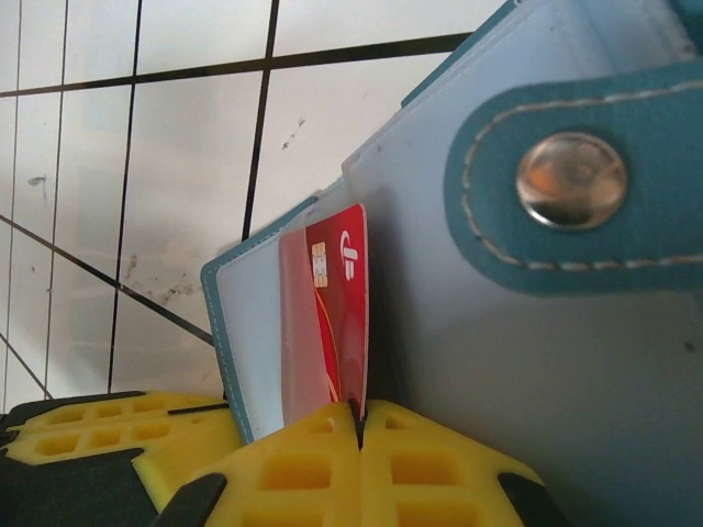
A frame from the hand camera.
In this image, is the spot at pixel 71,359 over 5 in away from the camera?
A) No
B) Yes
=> B
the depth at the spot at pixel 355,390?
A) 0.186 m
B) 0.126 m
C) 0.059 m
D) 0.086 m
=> D
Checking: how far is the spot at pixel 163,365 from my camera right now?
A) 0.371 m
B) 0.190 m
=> B
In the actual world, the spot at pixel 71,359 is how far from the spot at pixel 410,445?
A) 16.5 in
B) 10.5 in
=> B
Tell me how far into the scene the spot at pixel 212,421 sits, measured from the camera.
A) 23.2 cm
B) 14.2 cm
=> B
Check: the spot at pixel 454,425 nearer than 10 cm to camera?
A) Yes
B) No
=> A
